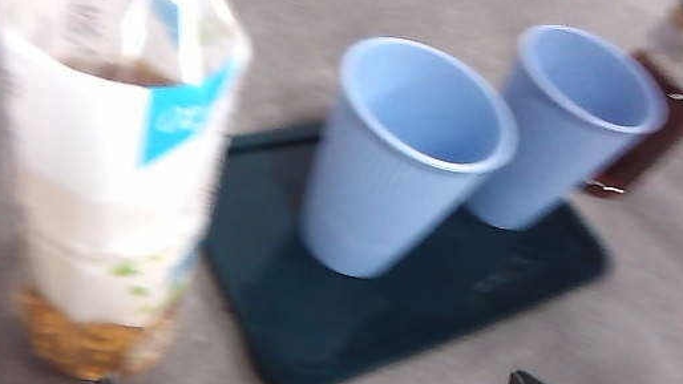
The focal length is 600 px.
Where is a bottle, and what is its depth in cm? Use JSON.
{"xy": [122, 47], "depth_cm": 14.0}
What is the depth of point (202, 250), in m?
0.326
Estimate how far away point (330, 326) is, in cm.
32.1
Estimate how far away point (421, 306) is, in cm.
34.8
